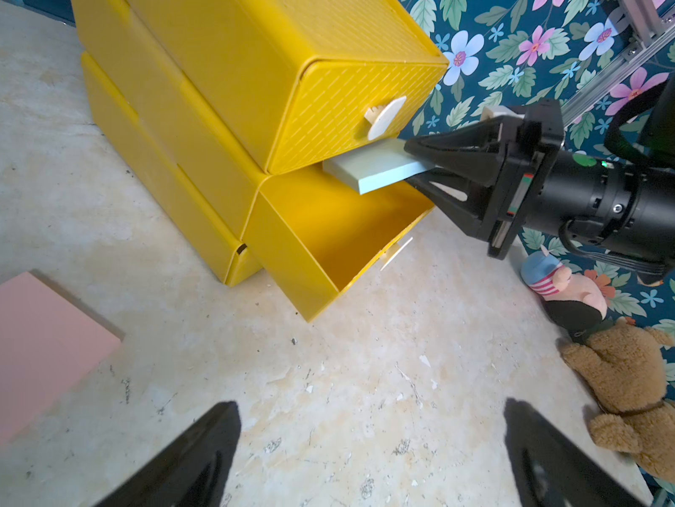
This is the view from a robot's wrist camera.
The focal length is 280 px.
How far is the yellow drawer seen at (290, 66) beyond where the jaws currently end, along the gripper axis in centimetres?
8.7 centimeters
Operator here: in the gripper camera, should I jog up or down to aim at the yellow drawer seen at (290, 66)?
Up
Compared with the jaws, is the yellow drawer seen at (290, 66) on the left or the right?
Left
